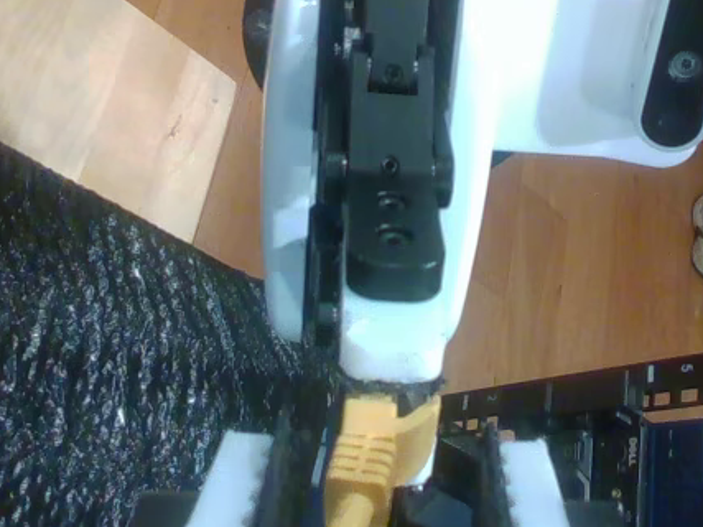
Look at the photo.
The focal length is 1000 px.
From where the picture was taken, the surface at 563,231 is about 244.7 cm away.
From the lens, the surface at 5,66 is about 62.0 cm away.
The surface at 137,137 has a depth from the camera of 67.6 cm.
Seen from the camera, the surface at 94,401 lies at a depth of 51.3 cm.
The camera is separated from the surface at 155,99 by 69.6 cm.
The range from the camera to the surface at 213,58 is 189.7 cm.
Measured from the camera, the surface at 560,241 is 242.6 cm away.
The surface at 563,231 and the surface at 213,58 sit about 100.4 cm from each other.
